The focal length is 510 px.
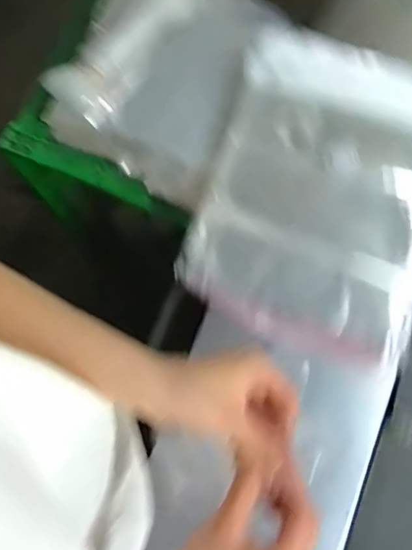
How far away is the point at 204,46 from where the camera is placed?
0.798 meters

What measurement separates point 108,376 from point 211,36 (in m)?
0.611

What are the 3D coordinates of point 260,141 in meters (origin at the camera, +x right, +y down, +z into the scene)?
(0.072, -0.175, 0.660)

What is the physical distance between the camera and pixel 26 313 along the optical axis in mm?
371

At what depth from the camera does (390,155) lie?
25.61 inches

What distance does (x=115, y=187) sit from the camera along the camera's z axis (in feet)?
2.409

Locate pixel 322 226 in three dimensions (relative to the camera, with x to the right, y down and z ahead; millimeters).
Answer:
(149, -63, 653)

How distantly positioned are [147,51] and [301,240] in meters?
0.377

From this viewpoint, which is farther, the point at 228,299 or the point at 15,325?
the point at 228,299

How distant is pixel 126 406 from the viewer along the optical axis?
1.340ft

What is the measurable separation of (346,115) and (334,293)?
0.229 meters

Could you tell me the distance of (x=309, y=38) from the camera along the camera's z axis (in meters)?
0.652

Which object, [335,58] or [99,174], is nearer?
[335,58]

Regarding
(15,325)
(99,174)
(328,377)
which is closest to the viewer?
(15,325)

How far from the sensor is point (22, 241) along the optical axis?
1.434 metres

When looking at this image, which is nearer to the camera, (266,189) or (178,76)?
(266,189)

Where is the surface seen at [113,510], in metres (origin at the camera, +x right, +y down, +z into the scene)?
(-0.085, 0.213, 0.483)

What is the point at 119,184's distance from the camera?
735 mm

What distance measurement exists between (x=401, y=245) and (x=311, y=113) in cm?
20.4

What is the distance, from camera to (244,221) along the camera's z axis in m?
0.657

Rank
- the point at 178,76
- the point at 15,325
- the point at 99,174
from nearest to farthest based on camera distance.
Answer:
the point at 15,325
the point at 99,174
the point at 178,76

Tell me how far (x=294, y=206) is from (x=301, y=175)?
0.041m

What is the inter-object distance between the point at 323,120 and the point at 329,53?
0.296ft
